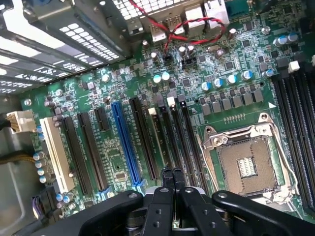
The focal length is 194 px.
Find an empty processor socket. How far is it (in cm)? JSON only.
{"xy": [248, 164], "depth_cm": 20.0}
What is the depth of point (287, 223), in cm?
7.7
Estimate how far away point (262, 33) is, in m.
0.19
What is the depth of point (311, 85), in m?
0.18
